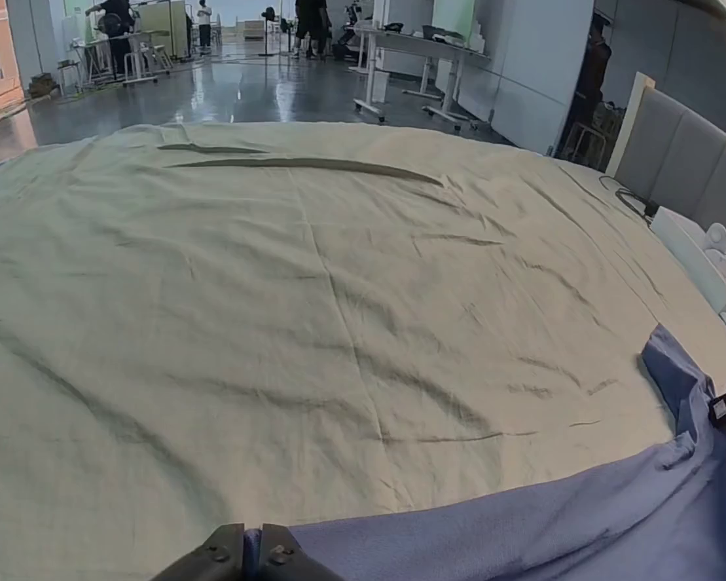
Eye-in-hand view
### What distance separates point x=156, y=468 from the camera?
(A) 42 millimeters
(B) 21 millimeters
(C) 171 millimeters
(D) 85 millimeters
(C)

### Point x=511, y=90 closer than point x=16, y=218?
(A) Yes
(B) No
(B)

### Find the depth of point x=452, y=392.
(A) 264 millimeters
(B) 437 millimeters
(A)

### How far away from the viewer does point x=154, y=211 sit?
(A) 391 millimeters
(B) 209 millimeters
(A)

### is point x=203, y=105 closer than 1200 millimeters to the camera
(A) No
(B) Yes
(A)

